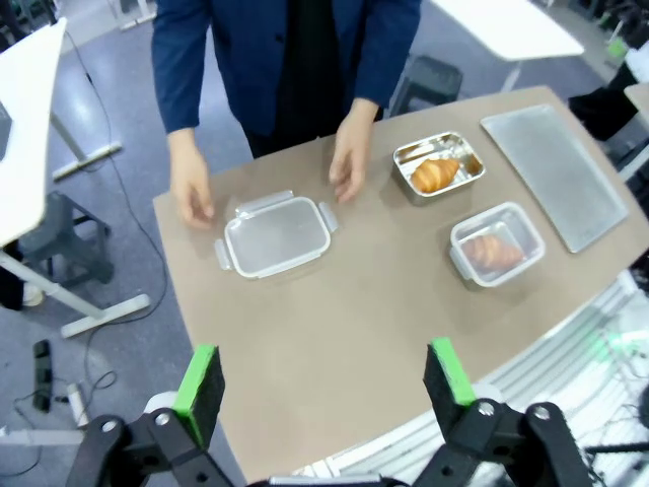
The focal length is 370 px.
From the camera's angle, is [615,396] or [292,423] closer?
[292,423]

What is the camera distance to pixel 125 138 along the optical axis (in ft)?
6.312

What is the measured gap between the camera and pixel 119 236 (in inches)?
65.34

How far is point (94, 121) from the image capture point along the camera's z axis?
1.990 metres

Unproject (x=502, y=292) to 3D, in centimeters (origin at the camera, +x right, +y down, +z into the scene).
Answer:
(35.3, 8.7, 66.9)

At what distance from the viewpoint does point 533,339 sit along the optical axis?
2.065ft

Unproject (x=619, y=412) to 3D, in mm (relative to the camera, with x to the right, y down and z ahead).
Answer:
(784, 434, 678)

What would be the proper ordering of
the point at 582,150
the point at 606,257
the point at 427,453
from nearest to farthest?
1. the point at 427,453
2. the point at 606,257
3. the point at 582,150

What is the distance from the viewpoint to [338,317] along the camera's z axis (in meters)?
0.639

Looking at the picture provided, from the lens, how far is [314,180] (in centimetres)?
75.3

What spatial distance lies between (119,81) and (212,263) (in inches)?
90.12

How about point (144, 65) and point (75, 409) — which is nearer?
point (75, 409)

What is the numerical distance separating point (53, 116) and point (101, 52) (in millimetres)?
1373

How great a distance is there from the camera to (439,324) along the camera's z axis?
0.640 meters

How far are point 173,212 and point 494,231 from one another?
66.8 centimetres

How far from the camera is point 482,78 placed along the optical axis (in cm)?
222.0

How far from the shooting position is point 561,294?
0.670 m

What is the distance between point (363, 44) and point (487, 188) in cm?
41.3

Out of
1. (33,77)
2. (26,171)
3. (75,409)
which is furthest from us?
(75,409)

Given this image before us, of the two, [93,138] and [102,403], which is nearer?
[102,403]

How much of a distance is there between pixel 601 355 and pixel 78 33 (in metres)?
3.987

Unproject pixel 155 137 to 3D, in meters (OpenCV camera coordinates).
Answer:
(-0.982, -0.649, 1.925)

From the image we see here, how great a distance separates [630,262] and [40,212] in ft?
4.885
